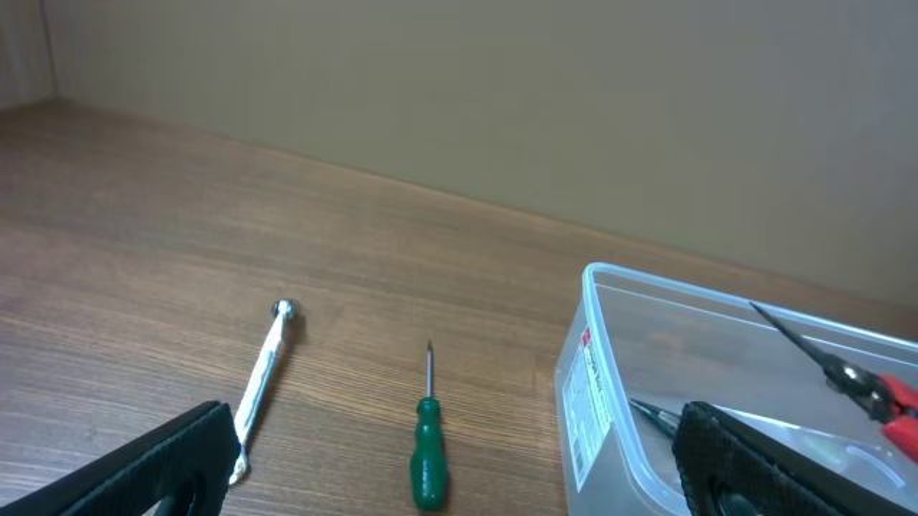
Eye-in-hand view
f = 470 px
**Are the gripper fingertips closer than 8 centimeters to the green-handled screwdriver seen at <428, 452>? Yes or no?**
No.

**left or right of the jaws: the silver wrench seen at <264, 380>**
left

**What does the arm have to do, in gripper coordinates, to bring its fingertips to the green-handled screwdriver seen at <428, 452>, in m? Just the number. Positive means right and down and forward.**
[-0.018, 0.144, 0.119]

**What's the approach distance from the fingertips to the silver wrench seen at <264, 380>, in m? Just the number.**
0.155

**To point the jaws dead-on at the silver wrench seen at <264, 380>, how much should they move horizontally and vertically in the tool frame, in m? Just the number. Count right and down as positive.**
[-0.122, 0.123]

